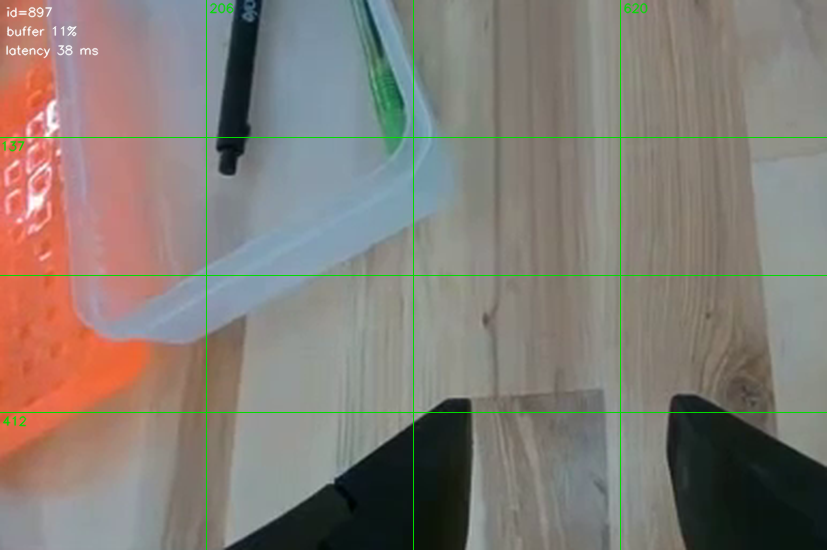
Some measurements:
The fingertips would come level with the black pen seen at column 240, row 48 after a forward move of 19.2 cm.
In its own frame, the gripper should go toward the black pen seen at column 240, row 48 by 11.6 cm left and 6.0 cm up.
